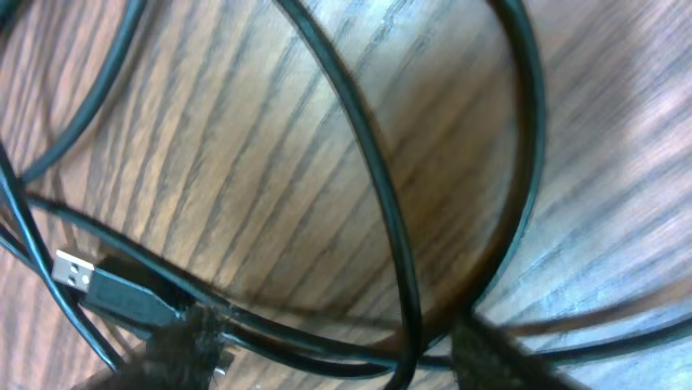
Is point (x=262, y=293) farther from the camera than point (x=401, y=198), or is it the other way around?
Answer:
Point (x=262, y=293).
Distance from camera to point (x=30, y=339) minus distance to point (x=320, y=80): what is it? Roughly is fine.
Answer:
0.06 metres.
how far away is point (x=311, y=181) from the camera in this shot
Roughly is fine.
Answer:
0.10 metres.
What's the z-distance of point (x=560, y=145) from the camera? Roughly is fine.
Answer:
0.08 metres.
